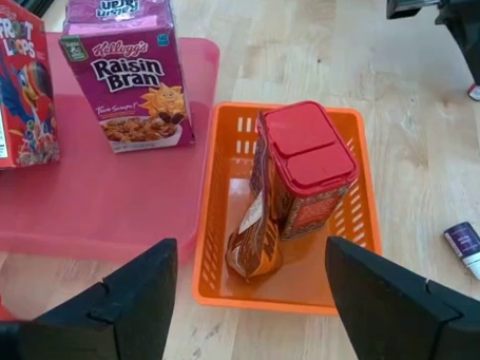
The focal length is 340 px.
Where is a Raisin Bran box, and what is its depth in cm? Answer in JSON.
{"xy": [117, 41], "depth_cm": 20.9}
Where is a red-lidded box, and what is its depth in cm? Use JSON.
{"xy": [307, 152], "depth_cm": 20.8}
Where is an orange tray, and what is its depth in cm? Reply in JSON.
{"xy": [293, 291], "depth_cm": 24.9}
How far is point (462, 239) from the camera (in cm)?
25.2
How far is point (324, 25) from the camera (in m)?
0.39
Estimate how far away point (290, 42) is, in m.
0.38
